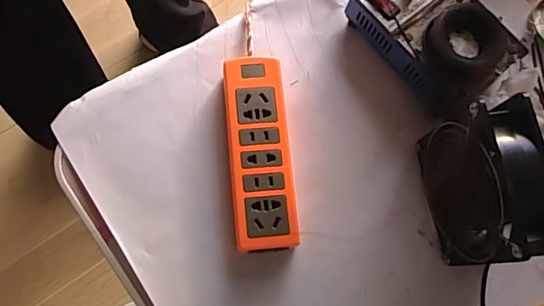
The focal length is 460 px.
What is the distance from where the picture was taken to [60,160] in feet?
1.374

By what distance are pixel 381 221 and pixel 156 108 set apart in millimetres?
240

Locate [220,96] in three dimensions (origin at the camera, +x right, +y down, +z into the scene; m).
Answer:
(-0.051, -0.055, 0.449)

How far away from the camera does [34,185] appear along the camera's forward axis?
884 millimetres

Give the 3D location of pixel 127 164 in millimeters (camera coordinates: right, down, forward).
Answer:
(-135, 11, 424)

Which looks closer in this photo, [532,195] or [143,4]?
[532,195]

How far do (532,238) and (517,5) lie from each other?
0.294m

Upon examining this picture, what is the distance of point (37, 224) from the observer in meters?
0.874

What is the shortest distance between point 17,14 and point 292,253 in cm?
45.5

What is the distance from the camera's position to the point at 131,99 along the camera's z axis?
0.442m

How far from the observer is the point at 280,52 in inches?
18.38

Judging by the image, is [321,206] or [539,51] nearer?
[321,206]

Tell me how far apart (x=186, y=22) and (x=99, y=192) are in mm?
540

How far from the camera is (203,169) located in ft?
1.408

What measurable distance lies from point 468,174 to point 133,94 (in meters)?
0.307

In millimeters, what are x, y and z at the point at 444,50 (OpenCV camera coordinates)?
(158, -94, 428)

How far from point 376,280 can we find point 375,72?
0.681 ft

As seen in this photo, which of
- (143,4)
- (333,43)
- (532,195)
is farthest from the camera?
(143,4)

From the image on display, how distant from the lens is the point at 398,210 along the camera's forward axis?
0.435 metres

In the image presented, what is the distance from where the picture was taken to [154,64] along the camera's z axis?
1.489 ft

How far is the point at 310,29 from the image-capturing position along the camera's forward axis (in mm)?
480

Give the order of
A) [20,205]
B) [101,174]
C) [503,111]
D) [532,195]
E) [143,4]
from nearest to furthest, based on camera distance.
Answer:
[532,195] → [503,111] → [101,174] → [143,4] → [20,205]

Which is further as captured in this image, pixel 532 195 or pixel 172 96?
pixel 172 96
